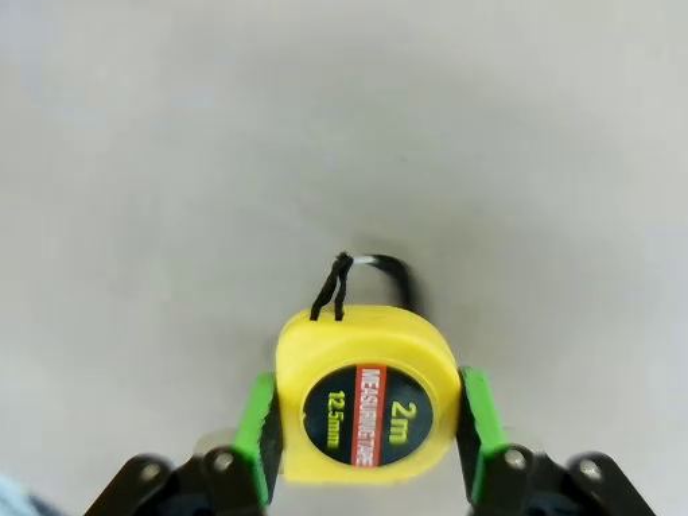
Operator: Guess how far the tape measure @ column 365, row 380 is from the lens.
Robot: It's about 0.125 meters away.
Operator: Compare the depth of the spot at pixel column 54, row 423 and the spot at pixel column 292, row 89; which is closer to the camera?
Robot: It looks like the spot at pixel column 292, row 89 is nearer.
Operator: How far is the spot at pixel column 168, row 104 from where the picture was taken?
Robot: Approximately 0.173 meters.
Operator: Which has the lower depth value, the spot at pixel column 107, row 472 or the spot at pixel column 409, row 239?
Robot: The spot at pixel column 409, row 239 is closer.
Operator: Which is further into the scene, the spot at pixel column 419, row 42 or the spot at pixel column 585, row 422?
Robot: I'd go with the spot at pixel column 585, row 422.
